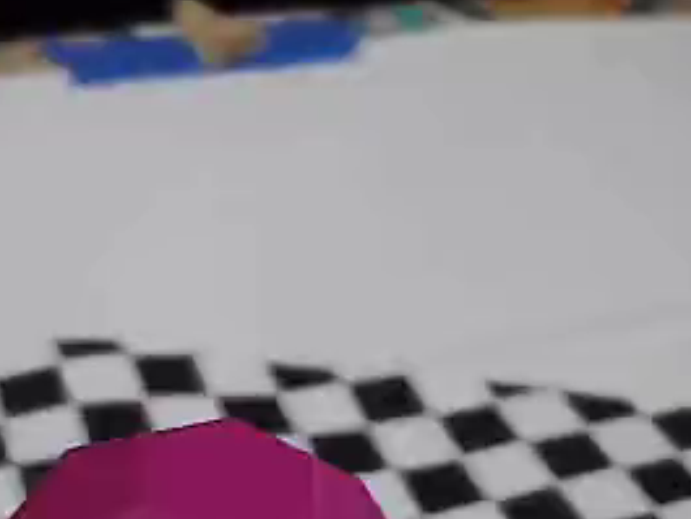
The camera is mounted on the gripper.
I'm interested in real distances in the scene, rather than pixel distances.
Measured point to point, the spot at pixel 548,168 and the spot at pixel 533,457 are 17.4 centimetres apart.
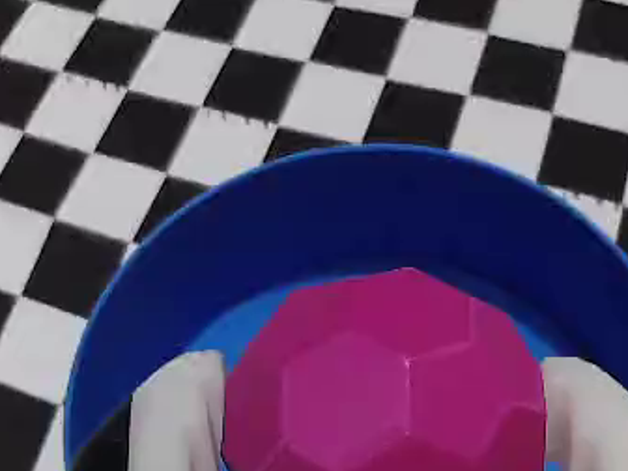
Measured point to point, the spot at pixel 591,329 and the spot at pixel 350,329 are 9.1 centimetres apart.
